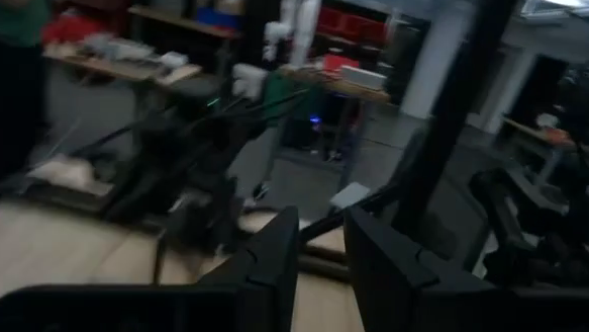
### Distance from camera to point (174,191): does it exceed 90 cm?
No.

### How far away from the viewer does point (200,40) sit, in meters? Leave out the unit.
4.388

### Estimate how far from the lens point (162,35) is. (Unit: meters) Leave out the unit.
4.363

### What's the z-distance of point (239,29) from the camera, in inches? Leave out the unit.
174.6

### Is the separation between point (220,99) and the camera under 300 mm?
No.

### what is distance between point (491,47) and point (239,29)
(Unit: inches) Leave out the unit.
174.7

